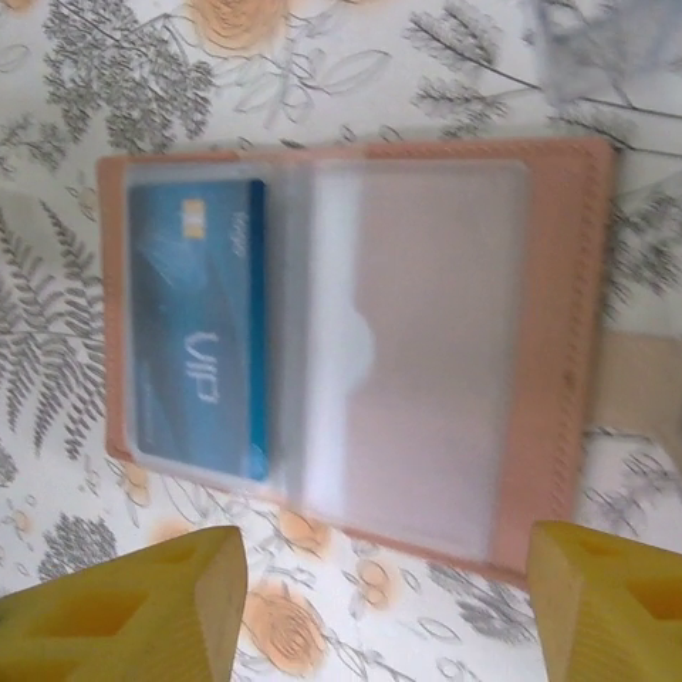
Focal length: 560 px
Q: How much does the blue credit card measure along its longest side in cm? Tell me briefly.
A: Somewhere around 8.5 centimeters.
